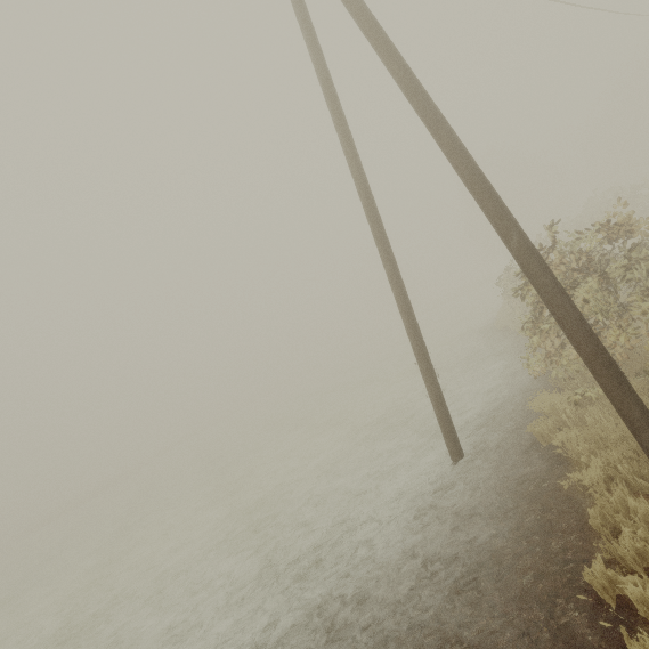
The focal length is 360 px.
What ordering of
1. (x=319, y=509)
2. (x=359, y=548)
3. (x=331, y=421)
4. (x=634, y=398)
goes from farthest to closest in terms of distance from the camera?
1. (x=331, y=421)
2. (x=319, y=509)
3. (x=359, y=548)
4. (x=634, y=398)

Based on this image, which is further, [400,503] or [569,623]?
[400,503]

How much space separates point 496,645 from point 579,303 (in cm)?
490

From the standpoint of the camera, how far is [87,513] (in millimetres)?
34702

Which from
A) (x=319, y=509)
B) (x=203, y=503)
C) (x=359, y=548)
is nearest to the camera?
(x=359, y=548)

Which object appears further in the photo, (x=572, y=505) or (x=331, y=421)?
(x=331, y=421)

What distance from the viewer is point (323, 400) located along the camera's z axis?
28536mm

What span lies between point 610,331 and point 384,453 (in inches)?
256

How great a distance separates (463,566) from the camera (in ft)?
16.3

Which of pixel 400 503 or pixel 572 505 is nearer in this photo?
pixel 572 505

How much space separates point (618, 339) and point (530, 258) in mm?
2615

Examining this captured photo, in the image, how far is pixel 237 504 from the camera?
13.3 m

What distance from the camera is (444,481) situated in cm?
727

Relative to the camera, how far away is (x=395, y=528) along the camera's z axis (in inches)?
261

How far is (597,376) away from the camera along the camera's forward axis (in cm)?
451

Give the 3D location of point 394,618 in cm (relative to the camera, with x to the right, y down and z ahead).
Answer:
(86, 366, 474)
